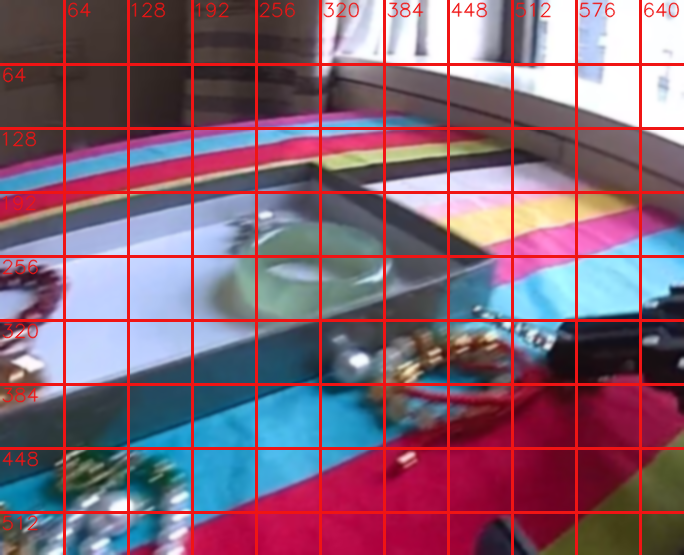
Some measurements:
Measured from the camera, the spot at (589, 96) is twenty-seven inches away.
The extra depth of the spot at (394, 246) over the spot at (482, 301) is two inches.
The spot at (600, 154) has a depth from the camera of twenty-two inches.
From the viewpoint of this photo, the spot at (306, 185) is sixteen inches away.
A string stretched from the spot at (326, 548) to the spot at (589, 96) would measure twenty-eight inches.
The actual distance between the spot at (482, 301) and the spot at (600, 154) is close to fifteen inches.
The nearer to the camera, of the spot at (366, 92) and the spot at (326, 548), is the spot at (326, 548).
